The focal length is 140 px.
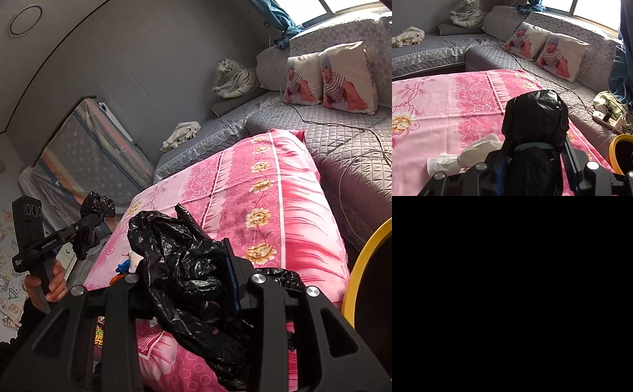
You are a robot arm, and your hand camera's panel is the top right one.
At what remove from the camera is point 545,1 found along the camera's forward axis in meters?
1.79

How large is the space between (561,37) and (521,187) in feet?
4.22

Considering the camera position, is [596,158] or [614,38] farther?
[614,38]

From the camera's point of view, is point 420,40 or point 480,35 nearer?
point 420,40

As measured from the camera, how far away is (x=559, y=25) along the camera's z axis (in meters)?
1.29

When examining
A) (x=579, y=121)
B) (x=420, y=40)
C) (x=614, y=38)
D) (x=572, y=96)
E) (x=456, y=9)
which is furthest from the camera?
(x=456, y=9)

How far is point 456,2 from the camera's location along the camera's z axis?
1.74 meters

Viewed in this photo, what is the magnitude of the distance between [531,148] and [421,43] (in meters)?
1.75

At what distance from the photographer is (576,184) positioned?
63 millimetres

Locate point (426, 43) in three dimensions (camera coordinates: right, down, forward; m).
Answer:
(-0.965, -0.584, 1.292)

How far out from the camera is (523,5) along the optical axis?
1.69m

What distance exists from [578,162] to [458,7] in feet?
7.17

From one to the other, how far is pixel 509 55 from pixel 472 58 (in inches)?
13.69

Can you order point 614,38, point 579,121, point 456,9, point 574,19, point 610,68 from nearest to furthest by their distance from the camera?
point 579,121, point 610,68, point 614,38, point 574,19, point 456,9

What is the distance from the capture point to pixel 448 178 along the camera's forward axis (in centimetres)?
7.1

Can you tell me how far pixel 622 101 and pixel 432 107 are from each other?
1.02 meters

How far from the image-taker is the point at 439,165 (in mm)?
225

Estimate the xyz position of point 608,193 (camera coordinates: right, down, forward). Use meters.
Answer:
(0.044, 0.046, 0.045)

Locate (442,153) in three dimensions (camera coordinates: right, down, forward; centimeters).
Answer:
(-15.6, 11.6, 26.9)

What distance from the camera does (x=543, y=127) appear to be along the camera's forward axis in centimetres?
9.5

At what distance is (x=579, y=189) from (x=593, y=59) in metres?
1.27

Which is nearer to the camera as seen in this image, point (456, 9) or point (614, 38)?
point (614, 38)

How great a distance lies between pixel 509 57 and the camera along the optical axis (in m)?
1.26
